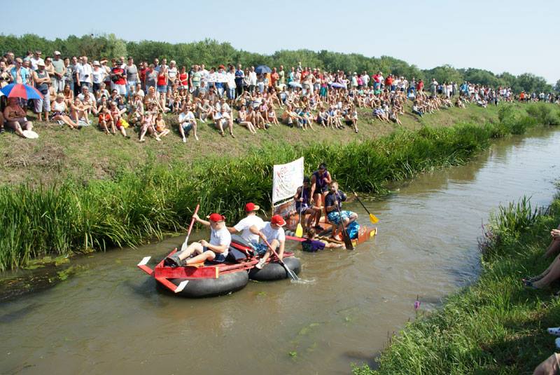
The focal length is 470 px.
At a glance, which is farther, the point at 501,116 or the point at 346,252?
the point at 501,116

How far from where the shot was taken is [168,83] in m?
21.5

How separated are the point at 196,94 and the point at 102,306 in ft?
50.2

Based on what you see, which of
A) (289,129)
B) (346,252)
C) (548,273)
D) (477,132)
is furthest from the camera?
(477,132)

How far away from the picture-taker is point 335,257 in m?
12.1

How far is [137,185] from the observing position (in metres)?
13.5

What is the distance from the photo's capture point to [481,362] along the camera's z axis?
584 centimetres

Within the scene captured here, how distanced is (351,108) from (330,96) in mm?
1582

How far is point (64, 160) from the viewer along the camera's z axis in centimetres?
1499

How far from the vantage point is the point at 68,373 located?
702 cm

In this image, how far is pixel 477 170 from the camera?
25.0 metres

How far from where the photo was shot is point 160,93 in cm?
2039

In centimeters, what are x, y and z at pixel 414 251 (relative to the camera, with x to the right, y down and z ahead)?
(356, 168, 1252)

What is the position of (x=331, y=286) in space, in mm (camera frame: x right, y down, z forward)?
(1120, 2148, 10328)

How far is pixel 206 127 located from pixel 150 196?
835 cm

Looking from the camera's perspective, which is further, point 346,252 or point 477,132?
point 477,132

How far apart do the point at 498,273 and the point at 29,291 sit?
29.7ft

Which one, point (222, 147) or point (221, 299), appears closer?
point (221, 299)

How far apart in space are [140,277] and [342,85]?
78.0 ft

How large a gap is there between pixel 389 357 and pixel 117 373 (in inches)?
157

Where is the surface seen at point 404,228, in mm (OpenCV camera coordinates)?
(3846, 1250, 14609)

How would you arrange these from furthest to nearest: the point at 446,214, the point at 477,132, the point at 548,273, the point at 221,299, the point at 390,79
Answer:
the point at 390,79 → the point at 477,132 → the point at 446,214 → the point at 221,299 → the point at 548,273

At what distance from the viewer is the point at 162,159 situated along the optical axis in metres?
17.3
